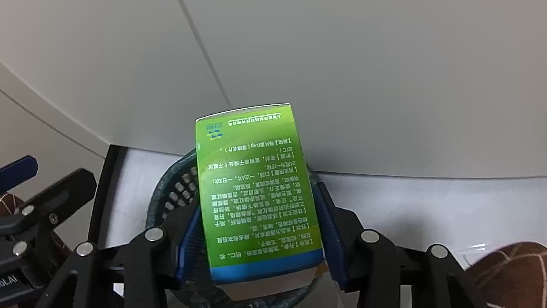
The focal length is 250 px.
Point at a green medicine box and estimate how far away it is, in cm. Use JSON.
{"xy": [262, 232], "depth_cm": 8.7}
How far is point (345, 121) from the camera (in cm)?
27.5
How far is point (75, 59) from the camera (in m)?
0.224
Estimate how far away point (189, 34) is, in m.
0.182
